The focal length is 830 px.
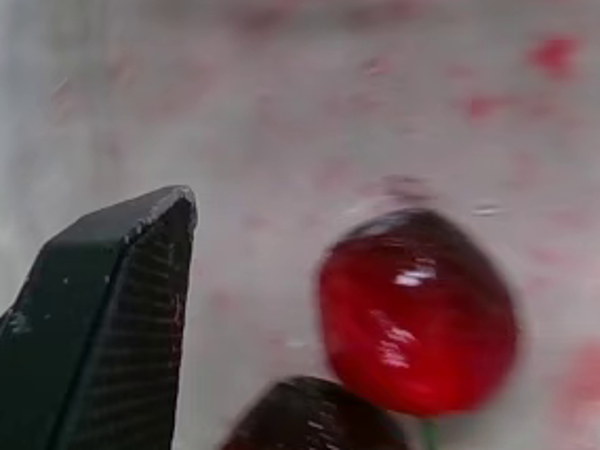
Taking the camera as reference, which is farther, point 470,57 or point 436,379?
point 470,57

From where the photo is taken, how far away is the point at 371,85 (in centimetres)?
13.1

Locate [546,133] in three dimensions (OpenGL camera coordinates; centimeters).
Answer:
(4.0, 1.5, -13.0)

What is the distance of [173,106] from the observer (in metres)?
0.134

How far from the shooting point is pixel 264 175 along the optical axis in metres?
0.134

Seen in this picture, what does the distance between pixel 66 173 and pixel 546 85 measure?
0.079m

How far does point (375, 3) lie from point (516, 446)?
0.074m

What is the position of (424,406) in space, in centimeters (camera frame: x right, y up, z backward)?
(1.7, -2.4, -11.2)

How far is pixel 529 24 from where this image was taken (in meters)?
0.128

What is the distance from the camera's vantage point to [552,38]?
128 mm

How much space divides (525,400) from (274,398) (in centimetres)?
4.0

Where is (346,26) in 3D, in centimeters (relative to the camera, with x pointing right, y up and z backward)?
(0.7, 3.2, -13.0)

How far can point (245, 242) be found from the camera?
0.442 feet

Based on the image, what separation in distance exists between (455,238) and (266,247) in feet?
0.108

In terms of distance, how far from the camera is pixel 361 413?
0.124 metres

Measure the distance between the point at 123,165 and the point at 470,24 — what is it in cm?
6.0

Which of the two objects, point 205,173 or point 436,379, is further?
point 205,173

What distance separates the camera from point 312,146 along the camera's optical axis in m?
0.133

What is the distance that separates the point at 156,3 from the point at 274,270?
0.047m

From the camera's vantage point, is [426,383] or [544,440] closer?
[426,383]

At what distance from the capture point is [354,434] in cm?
12.2
